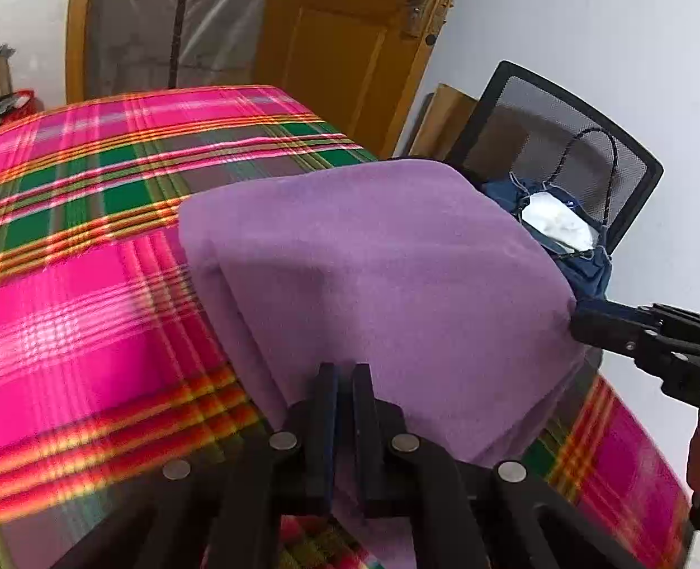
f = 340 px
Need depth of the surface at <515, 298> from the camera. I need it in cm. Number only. 16.7
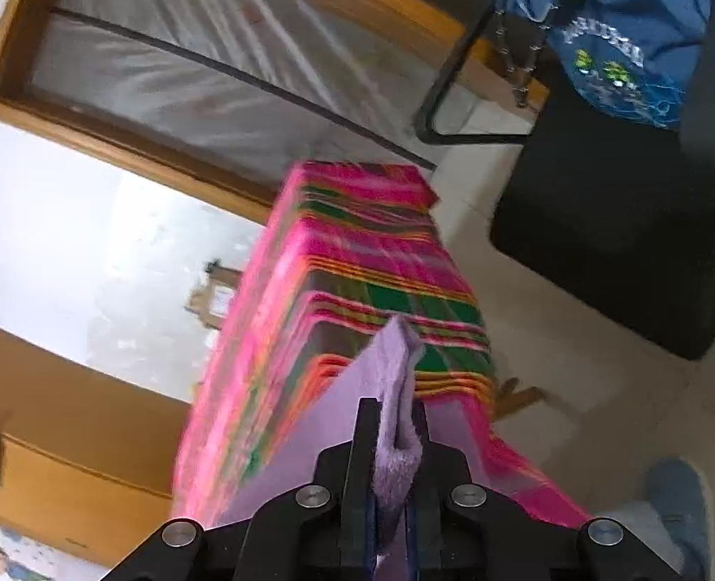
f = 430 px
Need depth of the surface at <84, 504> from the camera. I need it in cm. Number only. 130.0
